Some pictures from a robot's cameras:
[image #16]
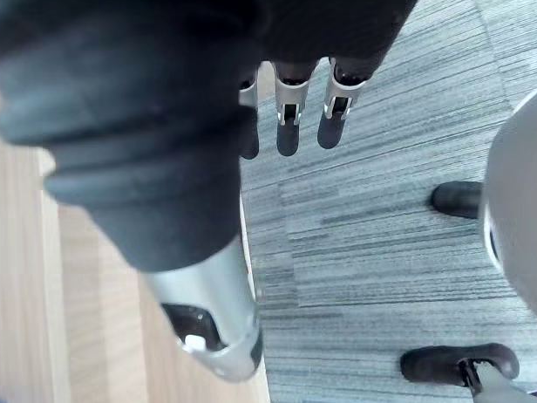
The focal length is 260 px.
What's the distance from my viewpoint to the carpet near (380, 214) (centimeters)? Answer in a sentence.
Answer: In this image, the depth of the carpet near (380, 214) is roughly 58.7 cm.
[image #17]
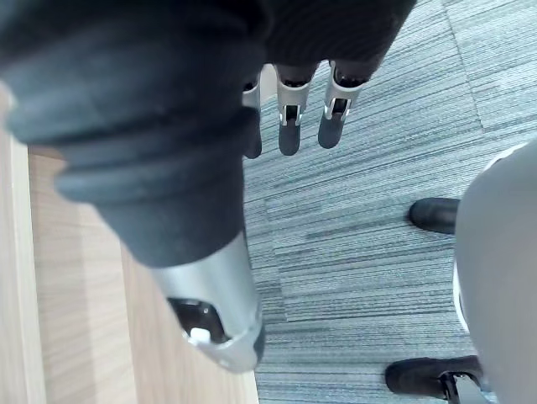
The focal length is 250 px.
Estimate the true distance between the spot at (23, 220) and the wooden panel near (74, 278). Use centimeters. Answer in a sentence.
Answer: The actual distance between the spot at (23, 220) and the wooden panel near (74, 278) is close to 42.0 cm.
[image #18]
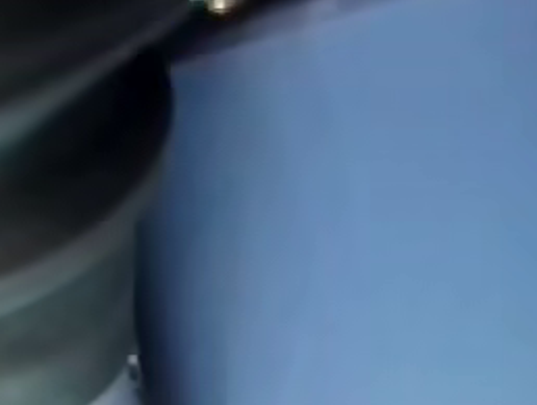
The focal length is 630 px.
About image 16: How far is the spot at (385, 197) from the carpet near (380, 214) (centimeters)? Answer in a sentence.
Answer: Going straight from the spot at (385, 197) to the carpet near (380, 214) covers 3.7 cm.
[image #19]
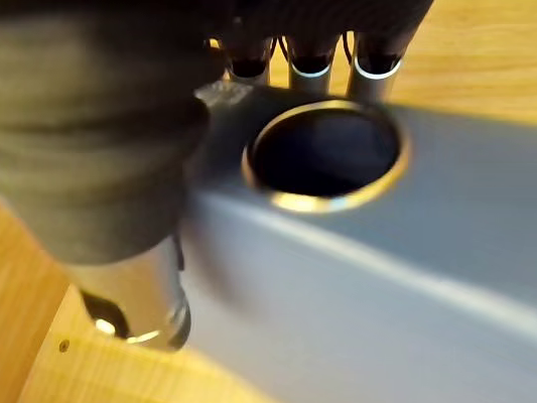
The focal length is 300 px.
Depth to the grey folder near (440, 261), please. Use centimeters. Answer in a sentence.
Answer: The scene depth at the grey folder near (440, 261) is 6.1 cm.
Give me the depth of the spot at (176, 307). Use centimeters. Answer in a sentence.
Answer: The camera is separated from the spot at (176, 307) by 8.3 cm.
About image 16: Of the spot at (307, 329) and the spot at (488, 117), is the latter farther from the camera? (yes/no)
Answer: No
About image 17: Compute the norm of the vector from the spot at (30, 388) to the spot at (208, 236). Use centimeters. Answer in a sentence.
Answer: The 3D distance between the spot at (30, 388) and the spot at (208, 236) comes to 39.8 cm.
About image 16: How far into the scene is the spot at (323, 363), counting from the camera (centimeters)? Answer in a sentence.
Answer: The camera sees the spot at (323, 363) at a depth of 60.6 cm.
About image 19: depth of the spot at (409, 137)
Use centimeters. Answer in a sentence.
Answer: The range from the camera to the spot at (409, 137) is 8.6 cm.
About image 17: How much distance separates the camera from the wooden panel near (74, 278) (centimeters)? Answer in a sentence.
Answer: By my estimate, the wooden panel near (74, 278) is 65.5 cm from the camera.
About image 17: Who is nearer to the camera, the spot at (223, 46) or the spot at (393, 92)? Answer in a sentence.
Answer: From the camera's viewpoint, the closer of the spot at (223, 46) and the spot at (393, 92) is the spot at (223, 46).
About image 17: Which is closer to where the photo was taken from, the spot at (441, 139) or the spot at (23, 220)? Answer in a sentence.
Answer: Out of the spot at (441, 139) and the spot at (23, 220), closest to the camera is the spot at (23, 220).
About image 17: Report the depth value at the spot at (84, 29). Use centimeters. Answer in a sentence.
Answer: The distance between the lens and the spot at (84, 29) is 3.6 cm.
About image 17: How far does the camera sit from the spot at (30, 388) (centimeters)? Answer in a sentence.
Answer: The camera sees the spot at (30, 388) at a depth of 28.7 cm.
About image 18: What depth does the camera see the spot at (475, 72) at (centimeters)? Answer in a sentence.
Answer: The spot at (475, 72) lies at roughly 6.7 cm from the camera.
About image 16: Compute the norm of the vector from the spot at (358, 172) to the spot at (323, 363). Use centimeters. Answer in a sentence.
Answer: In the real scene, the spot at (358, 172) and the spot at (323, 363) are separated by 45.0 cm, point to point.
